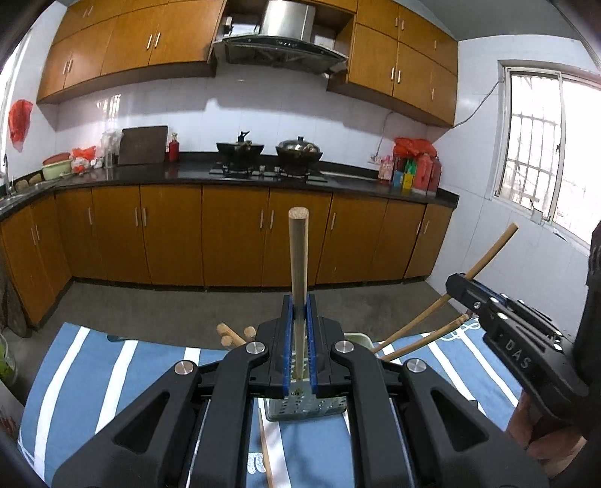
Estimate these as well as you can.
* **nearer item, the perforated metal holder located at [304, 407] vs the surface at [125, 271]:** the perforated metal holder located at [304, 407]
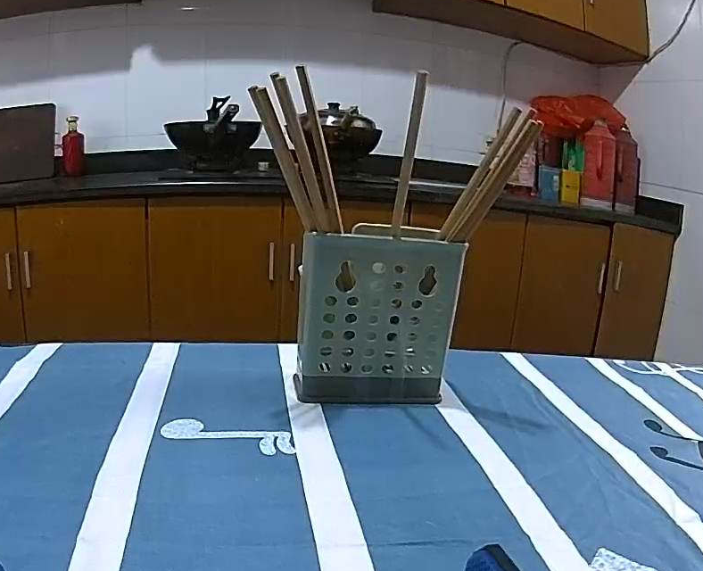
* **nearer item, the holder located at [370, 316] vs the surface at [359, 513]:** the surface at [359, 513]
